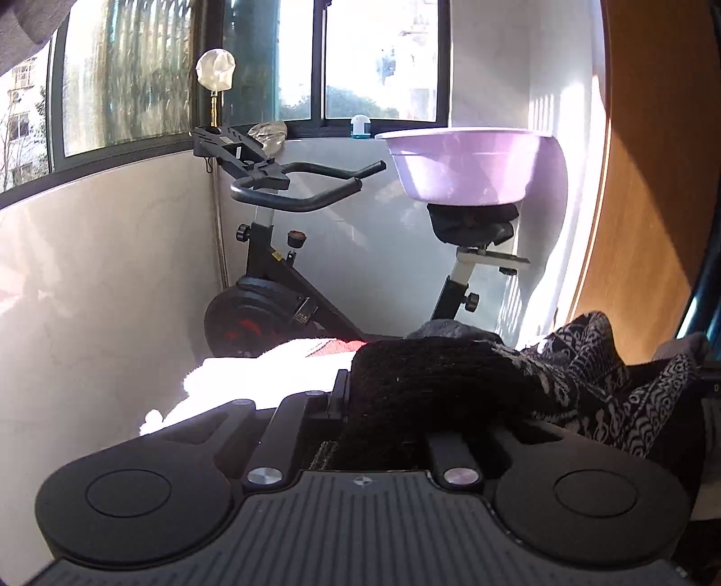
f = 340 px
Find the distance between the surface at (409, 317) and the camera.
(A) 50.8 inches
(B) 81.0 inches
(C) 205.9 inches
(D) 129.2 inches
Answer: A
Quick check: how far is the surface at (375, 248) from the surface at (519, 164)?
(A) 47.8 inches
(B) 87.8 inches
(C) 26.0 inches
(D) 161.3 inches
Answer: C
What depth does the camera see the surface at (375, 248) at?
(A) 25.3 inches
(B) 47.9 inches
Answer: B
